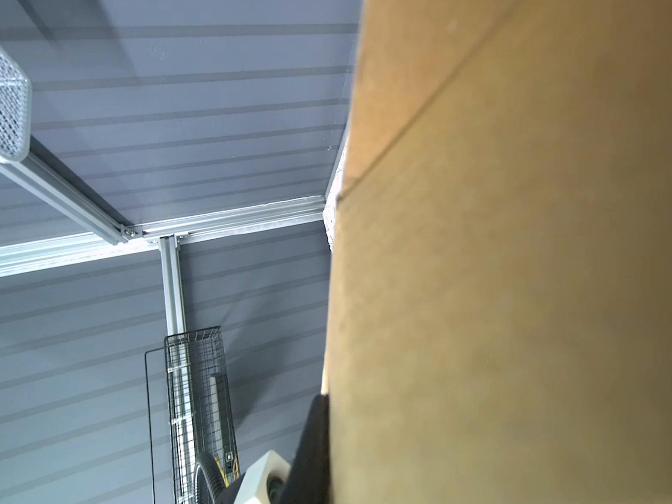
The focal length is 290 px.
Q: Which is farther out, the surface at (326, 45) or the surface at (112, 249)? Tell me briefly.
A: the surface at (112, 249)
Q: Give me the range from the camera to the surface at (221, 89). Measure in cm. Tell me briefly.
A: I'd estimate 37.7cm.
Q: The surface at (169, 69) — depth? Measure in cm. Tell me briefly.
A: Maybe 33.4cm.
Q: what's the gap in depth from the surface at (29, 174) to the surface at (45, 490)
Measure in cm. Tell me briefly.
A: The surface at (45, 490) is 12.8cm farther back.
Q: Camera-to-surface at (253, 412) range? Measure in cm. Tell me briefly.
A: I'd estimate 61.1cm.
